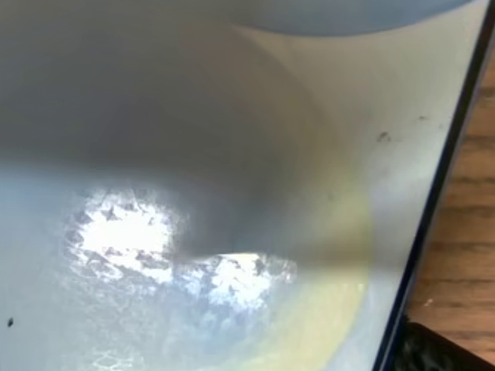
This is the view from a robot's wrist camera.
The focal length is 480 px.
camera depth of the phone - 63 mm
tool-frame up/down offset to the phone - 57 mm up
